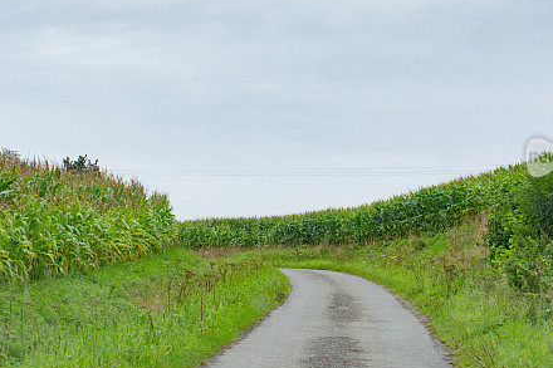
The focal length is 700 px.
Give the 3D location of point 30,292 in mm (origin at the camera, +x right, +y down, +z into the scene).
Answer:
(-4653, 2044, 13492)

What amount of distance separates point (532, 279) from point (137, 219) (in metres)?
13.1

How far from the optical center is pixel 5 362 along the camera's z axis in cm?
871

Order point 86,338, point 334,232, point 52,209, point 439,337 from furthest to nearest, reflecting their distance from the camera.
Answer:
point 334,232 > point 52,209 > point 439,337 > point 86,338

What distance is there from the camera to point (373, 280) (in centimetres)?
2737

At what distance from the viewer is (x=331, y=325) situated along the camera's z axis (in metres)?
13.7

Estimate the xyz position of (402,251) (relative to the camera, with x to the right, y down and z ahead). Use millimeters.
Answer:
(6014, 3221, 33074)

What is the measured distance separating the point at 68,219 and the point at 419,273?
11.9m

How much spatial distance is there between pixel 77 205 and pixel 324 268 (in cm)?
1991

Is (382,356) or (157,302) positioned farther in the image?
(157,302)

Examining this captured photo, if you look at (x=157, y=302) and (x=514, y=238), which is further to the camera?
(x=514, y=238)

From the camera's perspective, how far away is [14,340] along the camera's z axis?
10.1 meters

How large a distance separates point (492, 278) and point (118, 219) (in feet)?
37.4

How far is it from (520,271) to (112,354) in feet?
32.0

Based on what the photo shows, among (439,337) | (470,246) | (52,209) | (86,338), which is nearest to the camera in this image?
(86,338)

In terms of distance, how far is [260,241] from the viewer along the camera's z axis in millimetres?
51901

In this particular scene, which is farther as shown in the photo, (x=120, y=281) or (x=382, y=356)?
(x=120, y=281)

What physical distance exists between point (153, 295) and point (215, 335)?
341 centimetres

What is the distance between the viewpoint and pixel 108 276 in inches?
696

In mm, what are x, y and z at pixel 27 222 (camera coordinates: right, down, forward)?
(-5376, 834, 15295)

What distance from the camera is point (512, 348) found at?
9.57m

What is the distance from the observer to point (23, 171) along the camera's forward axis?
18.9m

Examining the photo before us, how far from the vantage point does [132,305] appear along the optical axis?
1346 cm
